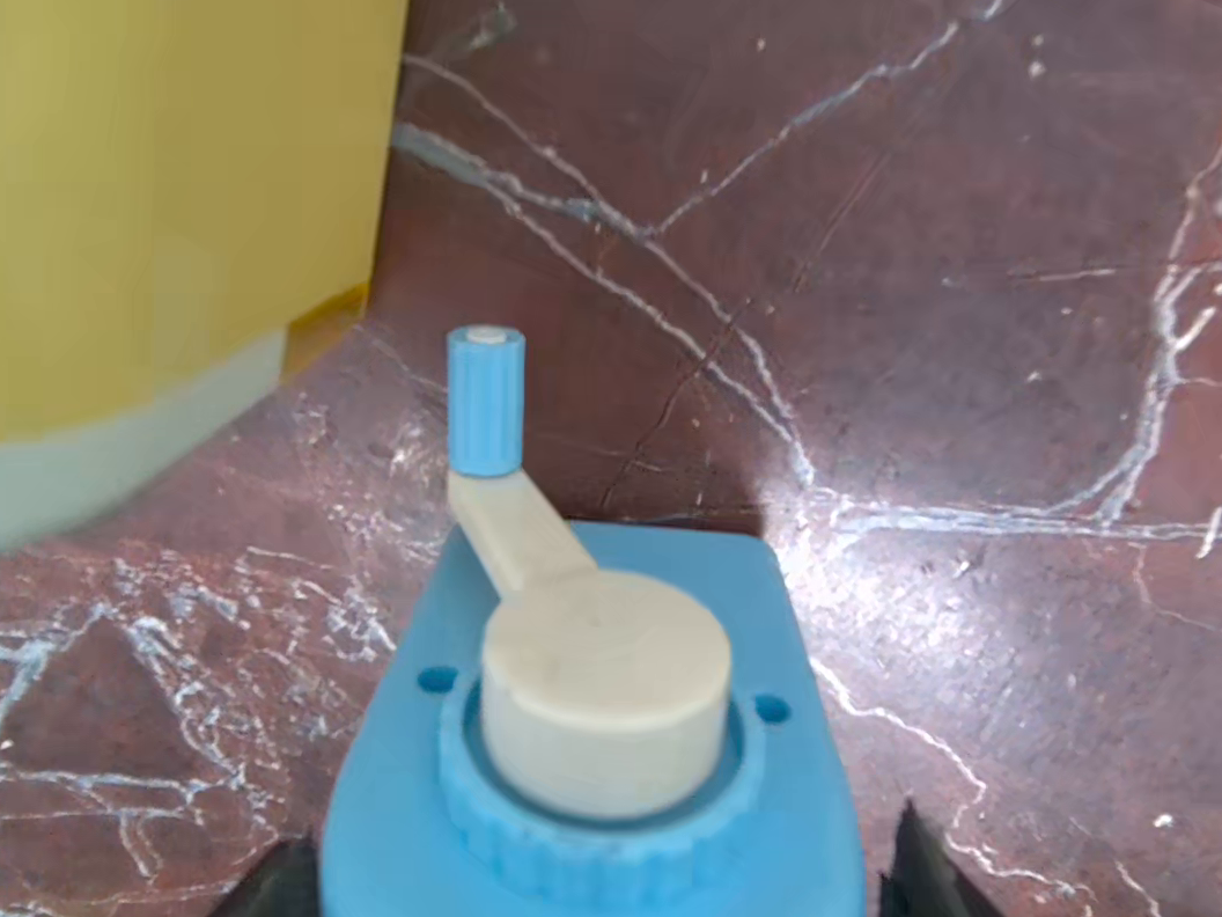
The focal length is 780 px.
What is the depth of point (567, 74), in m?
0.116
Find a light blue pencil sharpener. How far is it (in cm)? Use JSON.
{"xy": [594, 897], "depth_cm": 6.9}
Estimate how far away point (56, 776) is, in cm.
16.7
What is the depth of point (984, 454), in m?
0.132
